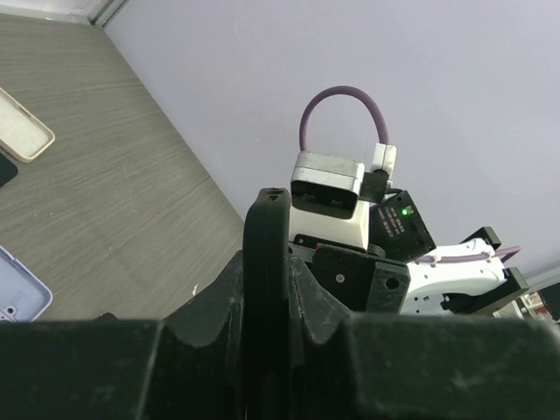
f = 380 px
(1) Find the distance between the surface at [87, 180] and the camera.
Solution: Estimated at 57.2 cm.
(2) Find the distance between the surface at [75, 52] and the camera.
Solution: Estimated at 70.7 cm.
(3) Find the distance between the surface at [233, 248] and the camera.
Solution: Estimated at 80.9 cm.
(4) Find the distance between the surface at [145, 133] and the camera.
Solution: Estimated at 76.3 cm.
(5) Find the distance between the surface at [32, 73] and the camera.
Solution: Estimated at 59.4 cm.
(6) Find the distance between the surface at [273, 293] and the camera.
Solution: Estimated at 9.8 cm.
